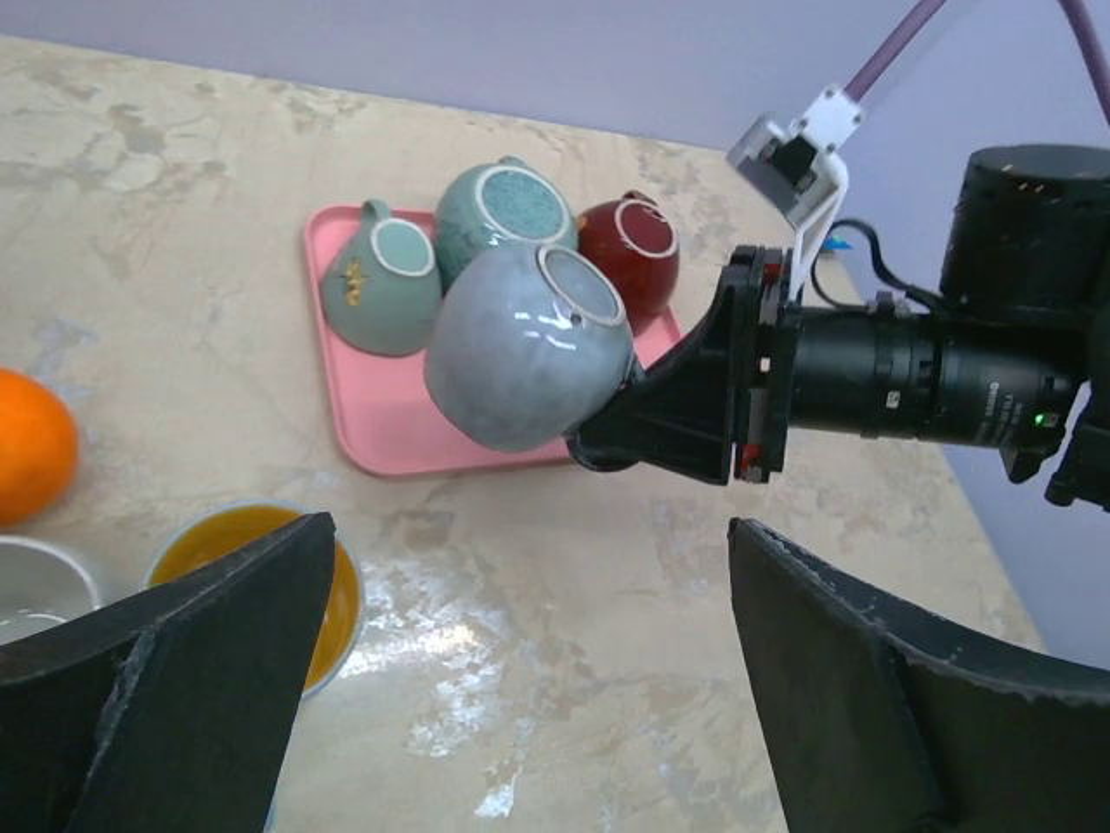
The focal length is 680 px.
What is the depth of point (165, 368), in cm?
40.8
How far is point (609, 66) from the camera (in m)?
0.637
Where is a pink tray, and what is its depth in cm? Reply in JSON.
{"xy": [391, 429], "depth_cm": 45.1}
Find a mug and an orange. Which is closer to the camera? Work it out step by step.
Mug: at (378, 287), depth ≈ 44.1 cm
Orange: at (40, 443), depth ≈ 30.6 cm
Compare the depths: 30.6 < 44.1
Closer to the camera: orange
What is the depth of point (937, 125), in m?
0.758
